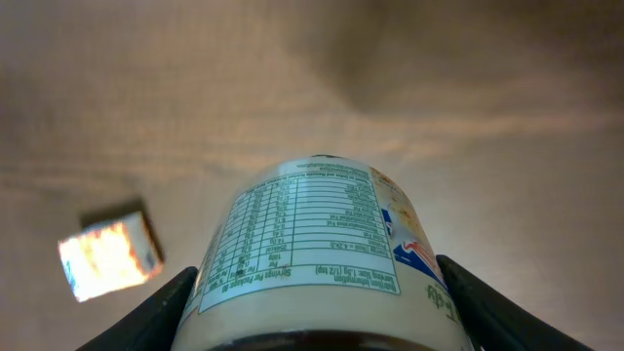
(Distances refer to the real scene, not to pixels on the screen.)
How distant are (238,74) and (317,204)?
209 millimetres

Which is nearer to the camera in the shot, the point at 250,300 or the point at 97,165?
the point at 250,300

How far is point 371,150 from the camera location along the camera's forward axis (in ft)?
0.802

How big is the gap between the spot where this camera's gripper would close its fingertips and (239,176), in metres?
0.182

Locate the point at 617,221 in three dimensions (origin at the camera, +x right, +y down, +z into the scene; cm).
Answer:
(21.9, 3.4, 22.3)

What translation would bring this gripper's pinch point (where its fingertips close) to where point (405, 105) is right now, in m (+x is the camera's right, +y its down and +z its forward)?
(0.072, -0.086, 0.142)

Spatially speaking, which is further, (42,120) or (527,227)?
(42,120)

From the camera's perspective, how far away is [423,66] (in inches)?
9.14

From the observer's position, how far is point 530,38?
0.219 m

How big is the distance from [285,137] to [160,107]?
112 mm

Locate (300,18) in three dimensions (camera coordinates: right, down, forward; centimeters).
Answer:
(-0.6, -12.0, 24.2)

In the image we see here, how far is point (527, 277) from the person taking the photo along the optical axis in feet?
0.775

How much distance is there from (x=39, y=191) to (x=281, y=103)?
0.818 ft

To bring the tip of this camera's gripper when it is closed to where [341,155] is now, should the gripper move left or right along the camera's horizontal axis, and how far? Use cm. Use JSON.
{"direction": "right", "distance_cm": 2.6}

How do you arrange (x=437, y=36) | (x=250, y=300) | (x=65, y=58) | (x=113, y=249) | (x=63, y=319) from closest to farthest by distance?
(x=250, y=300)
(x=437, y=36)
(x=113, y=249)
(x=65, y=58)
(x=63, y=319)

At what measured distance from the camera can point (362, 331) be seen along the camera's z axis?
51 millimetres

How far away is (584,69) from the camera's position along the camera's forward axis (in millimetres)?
216

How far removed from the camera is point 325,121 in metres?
0.248

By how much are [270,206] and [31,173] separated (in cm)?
33.6

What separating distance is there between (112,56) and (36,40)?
0.253 feet

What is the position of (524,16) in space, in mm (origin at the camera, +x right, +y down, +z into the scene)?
(150, -110, 218)

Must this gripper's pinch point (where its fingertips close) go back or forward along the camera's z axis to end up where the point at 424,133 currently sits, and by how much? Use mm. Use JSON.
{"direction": "forward", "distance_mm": 142}

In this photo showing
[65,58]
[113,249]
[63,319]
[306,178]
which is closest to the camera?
[306,178]

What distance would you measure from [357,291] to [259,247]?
2.2cm

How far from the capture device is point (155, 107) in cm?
26.9

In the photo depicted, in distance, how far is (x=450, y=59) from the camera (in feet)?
0.750

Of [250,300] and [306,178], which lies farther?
[306,178]
